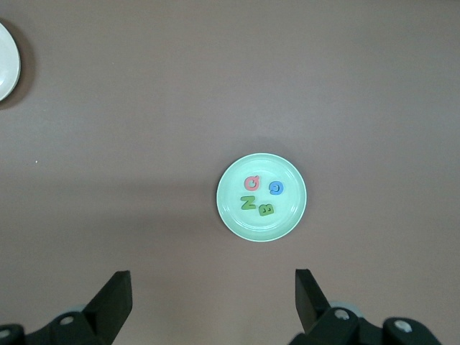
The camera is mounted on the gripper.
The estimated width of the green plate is 19.8 cm.
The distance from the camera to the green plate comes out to 63.1 cm.
